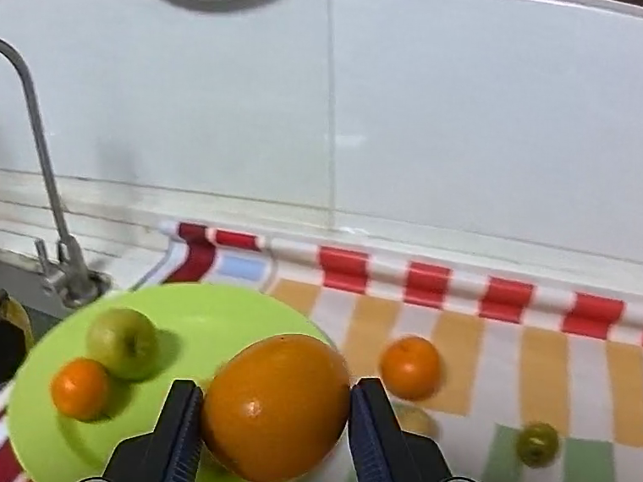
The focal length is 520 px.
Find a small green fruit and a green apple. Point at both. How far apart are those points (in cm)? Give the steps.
Small green fruit: at (537, 442), depth ≈ 26.1 cm
Green apple: at (123, 342), depth ≈ 32.5 cm
Difference across the image ≈ 25.6 cm
Depth difference = 32.5 − 26.1 = 6.4 cm
Total distance = √(difference across the image² + depth difference²) = √(25.6² + 6.4²) = 26.4 cm
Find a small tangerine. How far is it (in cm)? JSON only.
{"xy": [80, 387], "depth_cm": 29.6}
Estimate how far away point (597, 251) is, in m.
0.351
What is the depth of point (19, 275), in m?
0.512
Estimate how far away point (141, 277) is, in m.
0.469
